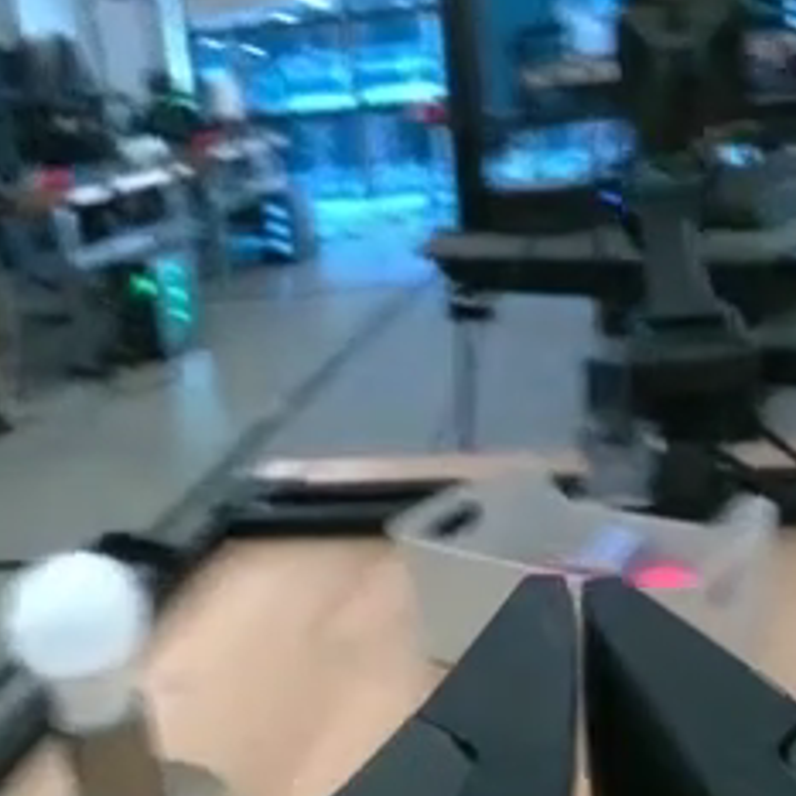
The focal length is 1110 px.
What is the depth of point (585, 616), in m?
0.096
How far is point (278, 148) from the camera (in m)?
5.544
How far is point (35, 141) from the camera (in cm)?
493.7
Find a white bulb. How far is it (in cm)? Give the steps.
Pixel: (73, 599)
Endpoints: (76, 555), (76, 729)
Apparent size = 729 − 555 = 174 px
Physical size ≈ 7.9 cm
Distance = focal length × physical size / apparent size = 1110 × 7.9 / 174 = 50.4 cm
